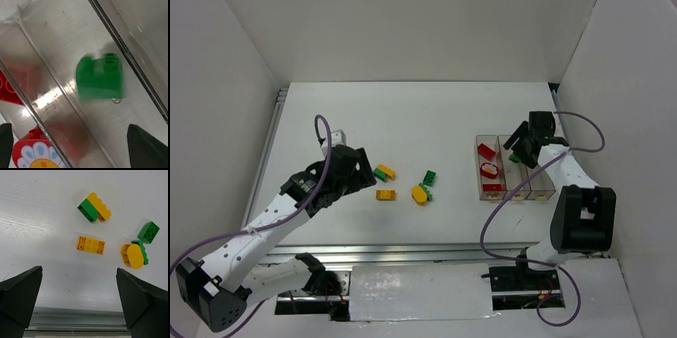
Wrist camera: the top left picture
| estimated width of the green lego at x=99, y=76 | 3.8 cm |
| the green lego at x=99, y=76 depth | 20.4 cm |
